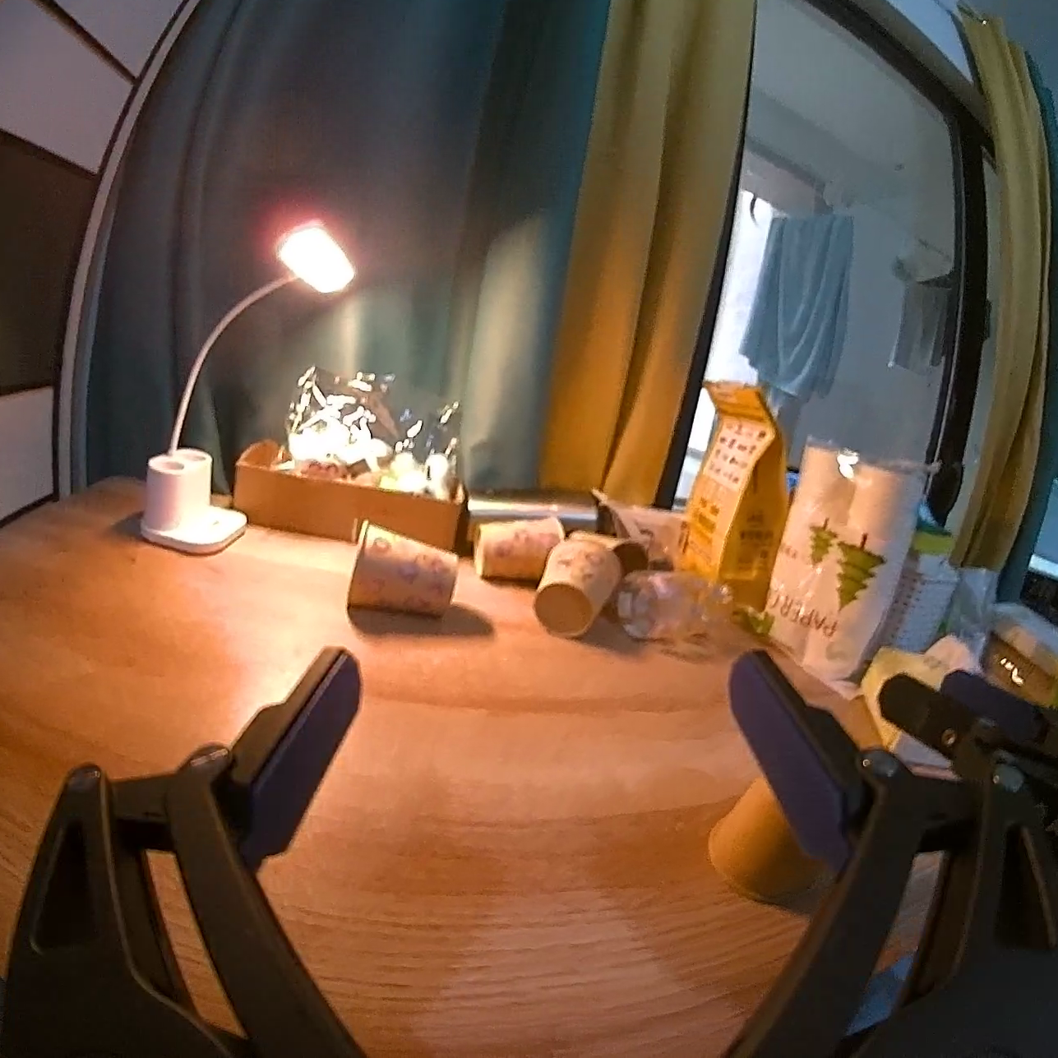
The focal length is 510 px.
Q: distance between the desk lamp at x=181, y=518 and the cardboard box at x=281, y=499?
11.7 centimeters.

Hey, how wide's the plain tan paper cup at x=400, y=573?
8.3 centimeters.

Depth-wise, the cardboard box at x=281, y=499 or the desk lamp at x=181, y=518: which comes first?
The desk lamp.

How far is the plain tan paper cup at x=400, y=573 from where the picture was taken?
38.3 centimeters.

